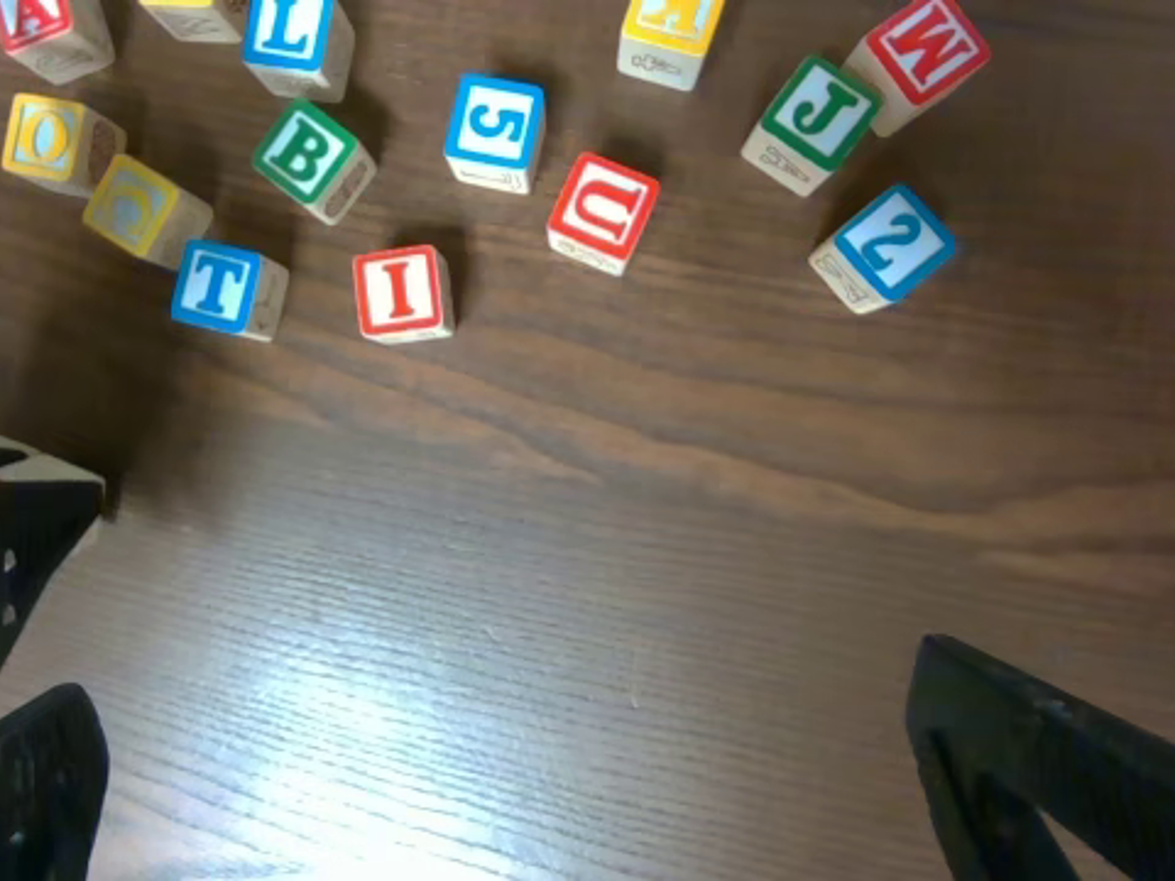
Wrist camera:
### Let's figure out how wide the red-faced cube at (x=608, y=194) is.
About 3.0 cm.

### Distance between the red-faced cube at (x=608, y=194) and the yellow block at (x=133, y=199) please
About 17.3 cm.

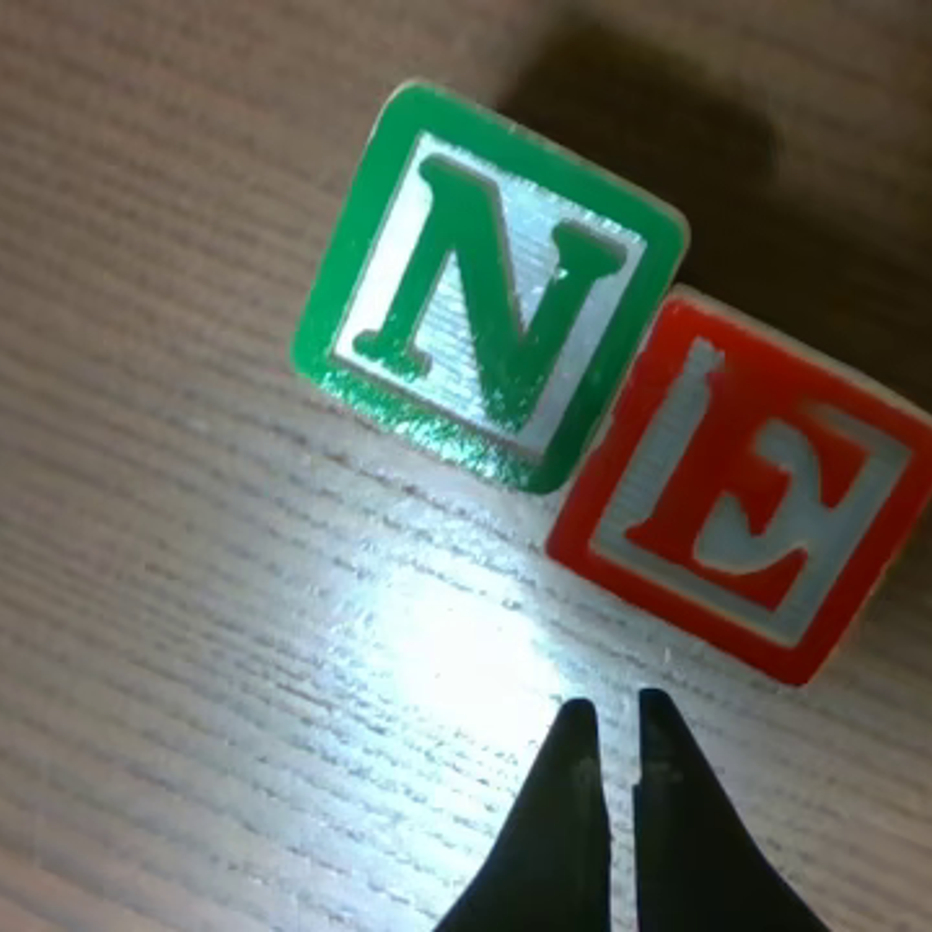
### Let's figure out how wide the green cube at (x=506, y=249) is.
About 2.9 cm.

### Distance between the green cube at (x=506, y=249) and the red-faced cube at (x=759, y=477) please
About 3.1 cm.

